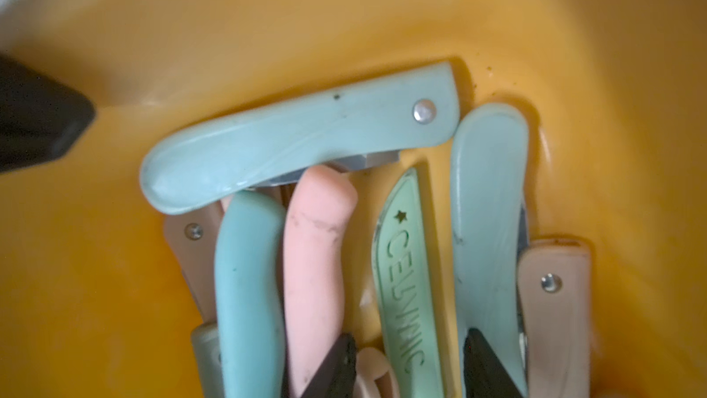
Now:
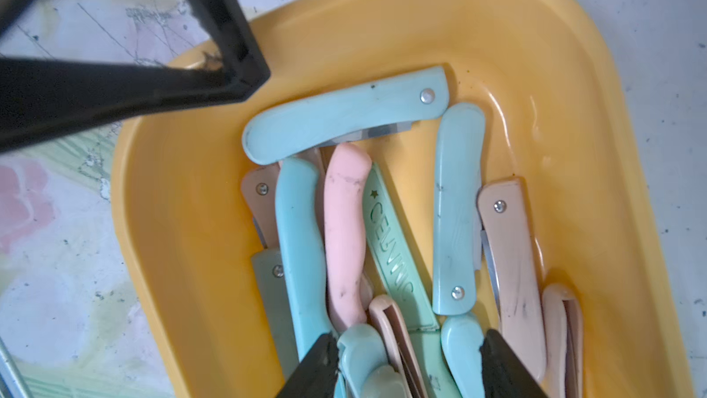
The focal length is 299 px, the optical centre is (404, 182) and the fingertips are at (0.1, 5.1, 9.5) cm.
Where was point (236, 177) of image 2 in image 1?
[155, 217]
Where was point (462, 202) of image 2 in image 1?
[495, 262]
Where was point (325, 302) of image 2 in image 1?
[281, 395]
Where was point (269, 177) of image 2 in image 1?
[204, 216]
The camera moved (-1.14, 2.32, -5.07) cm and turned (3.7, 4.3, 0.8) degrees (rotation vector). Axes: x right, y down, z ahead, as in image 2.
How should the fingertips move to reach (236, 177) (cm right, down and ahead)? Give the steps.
In image 1: (155, 217)
Lens distortion: small
With the camera's turn undone = (155, 217) rotated by (-3.7, -4.3, -0.8) degrees = (112, 244)
Shift in x = 112 - 236 = -124 px
Pixels from centre = 112 - 404 = -292 px
Depth = (focal length * move right - pixels from centre * move ahead) / shift = (299 * (-1.14) - (-292) * (-5.07)) / (-124) = (-340.86 - 1480.44) / (-124) = -1821.3 / (-124) = 14.7 cm
Right of the camera = (x - centre x) * depth / focal length = (236 - 404) * 14.7 / 299 = -8.3 cm
Down from the camera = (y - centre y) * depth / focal length = (177 - 182) * 14.7 / 299 = -0.2 cm
From the fingertips = (right, down, depth) - fingertips = (-8.3, -0.2, 14.7) - (0.1, 5.1, 9.5) = (-8.4, -5.3, 5.2) cm
Between the fingers? no
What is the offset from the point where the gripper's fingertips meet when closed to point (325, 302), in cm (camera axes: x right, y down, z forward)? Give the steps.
In image 1: (281, 395)
Lens distortion: small
With the camera's turn undone = (281, 395) rotated by (-3.7, -4.3, -0.8) degrees = (250, 436)
Shift in y = 436 - 302 = 134 px
Pixels from centre = 436 - 182 = 254 px
Depth = (focal length * move down - pixels from centre * move ahead) / shift = (299 * 2.32 - 254 * (-5.07)) / 134 = (693.68 - (-1287.78)) / 134 = 1981.46 / 134 = 14.8 cm
Right of the camera ≈ -3.9 cm
Down from the camera ≈ 5.6 cm
From the fingertips = (right, down, depth) - fingertips = (-3.9, 5.6, 14.8) - (0.1, 5.1, 9.5) = (-4.0, 0.5, 5.3) cm
Between the fingers? no
